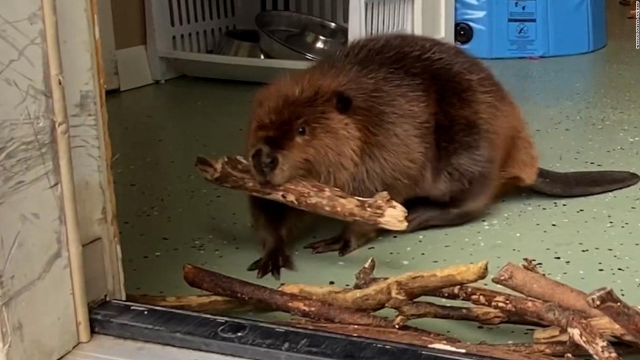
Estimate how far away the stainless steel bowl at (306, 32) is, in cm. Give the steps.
Edge pixels: (258, 31), (347, 37)
Real size ≈ 30.8 cm
Size in the image = √((347 - 258)² + (37 - 31)²) = 89 px
Focal length ≈ 880 px
Depth = focal length · real size / size in the image = 880 · 30.8 / 89 = 304.5 cm
